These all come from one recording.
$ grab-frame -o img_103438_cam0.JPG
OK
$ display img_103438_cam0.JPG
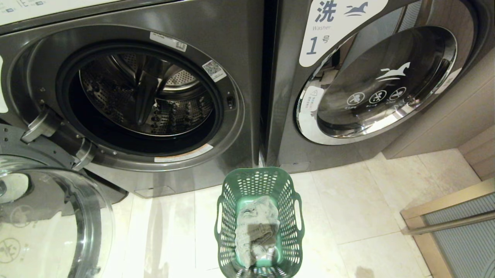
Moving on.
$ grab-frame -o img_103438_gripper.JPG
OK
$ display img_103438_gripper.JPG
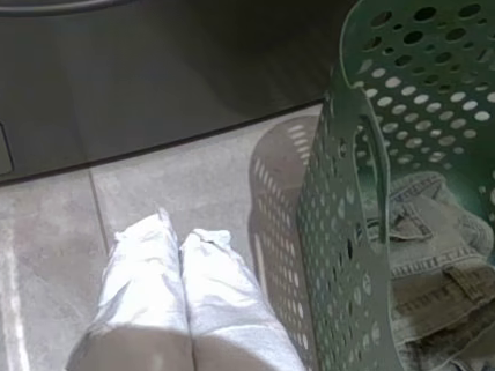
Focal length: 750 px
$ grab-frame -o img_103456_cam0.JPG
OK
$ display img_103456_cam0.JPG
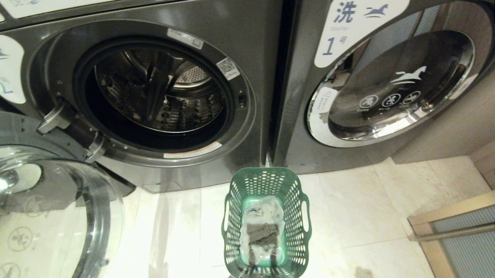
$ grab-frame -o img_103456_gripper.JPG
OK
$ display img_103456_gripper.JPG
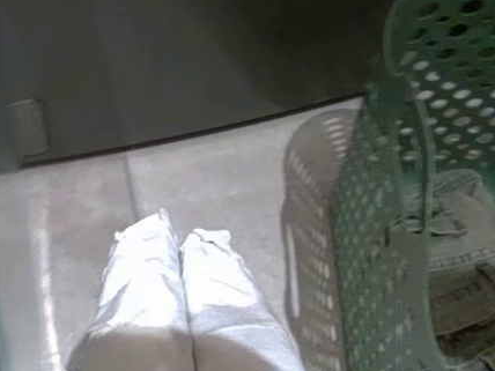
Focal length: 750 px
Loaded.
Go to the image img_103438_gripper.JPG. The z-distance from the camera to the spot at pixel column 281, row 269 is 85.8 cm.
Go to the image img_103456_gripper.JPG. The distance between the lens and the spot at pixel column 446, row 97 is 80.8 cm.
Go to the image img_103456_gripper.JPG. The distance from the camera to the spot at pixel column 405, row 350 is 58.7 cm.
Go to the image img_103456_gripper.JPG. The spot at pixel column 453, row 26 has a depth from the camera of 71.9 cm.
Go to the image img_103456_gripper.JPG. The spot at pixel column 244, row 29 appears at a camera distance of 76.5 cm.
